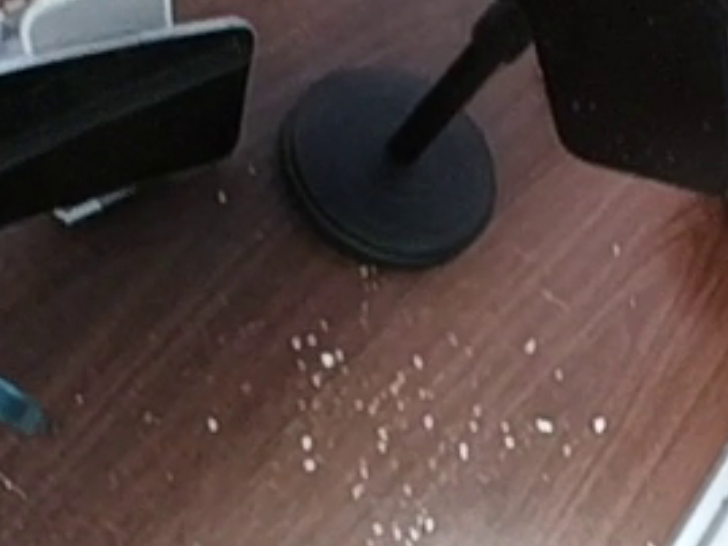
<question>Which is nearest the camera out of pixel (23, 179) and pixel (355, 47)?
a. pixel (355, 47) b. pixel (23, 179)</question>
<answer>b</answer>
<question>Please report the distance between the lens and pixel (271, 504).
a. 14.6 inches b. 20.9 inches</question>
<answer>a</answer>
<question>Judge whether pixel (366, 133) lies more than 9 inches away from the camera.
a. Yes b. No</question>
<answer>a</answer>
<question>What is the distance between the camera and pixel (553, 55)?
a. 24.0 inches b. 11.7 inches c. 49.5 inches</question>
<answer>b</answer>
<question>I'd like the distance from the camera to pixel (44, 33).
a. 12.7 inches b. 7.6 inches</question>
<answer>a</answer>
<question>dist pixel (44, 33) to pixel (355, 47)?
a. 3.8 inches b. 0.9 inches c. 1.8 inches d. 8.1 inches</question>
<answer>d</answer>
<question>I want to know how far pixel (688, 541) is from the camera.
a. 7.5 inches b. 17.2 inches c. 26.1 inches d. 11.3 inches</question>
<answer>b</answer>
